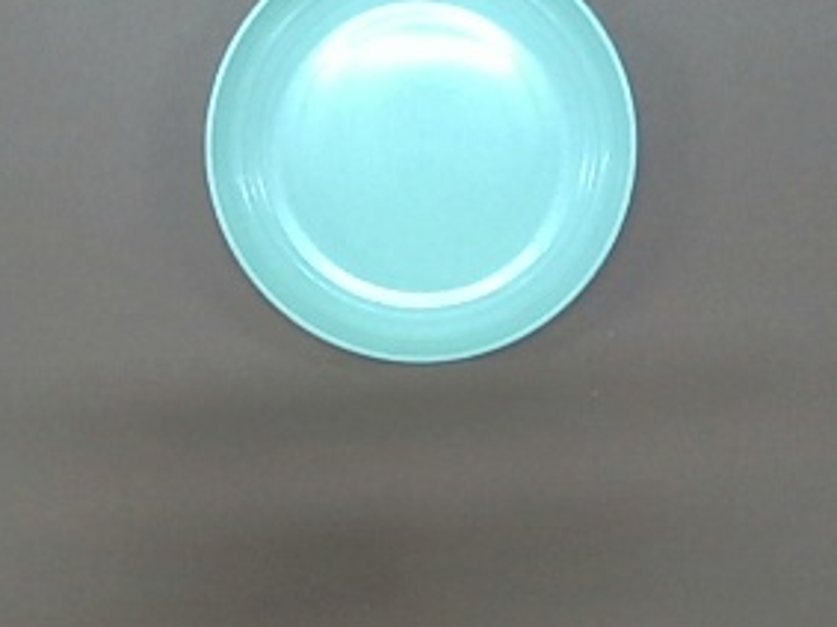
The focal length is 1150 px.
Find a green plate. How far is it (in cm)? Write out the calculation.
Position in the image: (421, 146)
Edges: (205, 146), (634, 146)
Size in pixels = 634 - 205 = 429 px
Physical size ≈ 19.6 cm
Distance = focal length · physical size / size in pixels = 1150 · 19.6 / 429 = 52.5 cm
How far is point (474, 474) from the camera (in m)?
0.571
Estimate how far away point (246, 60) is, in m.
0.525
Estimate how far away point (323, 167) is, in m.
0.544
